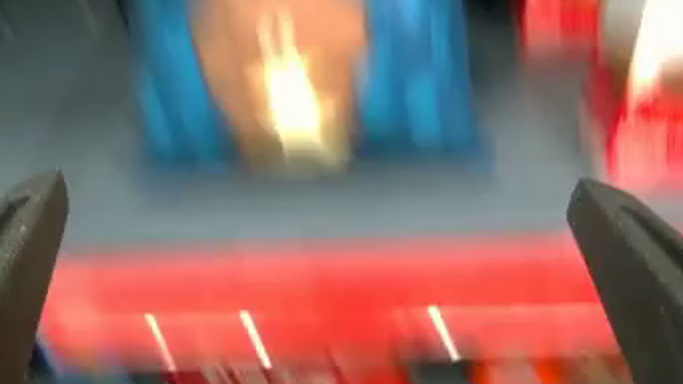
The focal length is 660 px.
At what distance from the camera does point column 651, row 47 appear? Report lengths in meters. About 0.285m.
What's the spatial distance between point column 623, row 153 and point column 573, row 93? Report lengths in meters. About 0.046m.
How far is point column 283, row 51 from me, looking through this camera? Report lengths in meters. About 0.291m.
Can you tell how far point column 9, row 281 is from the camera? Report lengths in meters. About 0.090m.
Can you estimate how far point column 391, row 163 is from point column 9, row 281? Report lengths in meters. About 0.235m.
